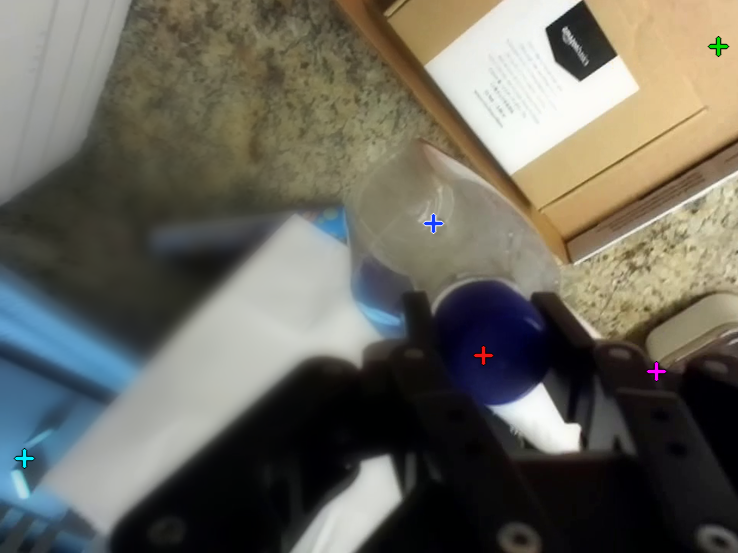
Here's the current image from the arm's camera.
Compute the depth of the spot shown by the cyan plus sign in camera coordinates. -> 71.1 cm
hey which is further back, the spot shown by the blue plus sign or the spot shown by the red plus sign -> the spot shown by the blue plus sign
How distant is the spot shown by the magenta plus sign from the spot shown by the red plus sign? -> 4.2 cm
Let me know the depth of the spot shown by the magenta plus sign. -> 12.4 cm
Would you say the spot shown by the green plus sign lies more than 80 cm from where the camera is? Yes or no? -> no
